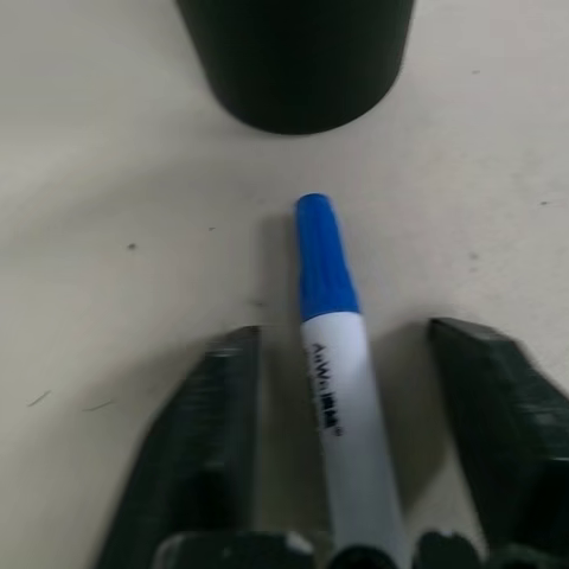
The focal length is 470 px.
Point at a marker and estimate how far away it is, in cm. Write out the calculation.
Pixel: (328, 357)
Endpoints: (312, 387), (375, 379)
Apparent size = sqrt((375 - 312)^2 + (387 - 379)^2) = 64 px
True size ≈ 1.3 cm
Depth = focal length * true size / apparent size = 470 * 1.3 / 64 = 9.5 cm
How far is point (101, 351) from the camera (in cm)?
11.2
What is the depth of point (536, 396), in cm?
6.9
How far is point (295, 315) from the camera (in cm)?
11.5
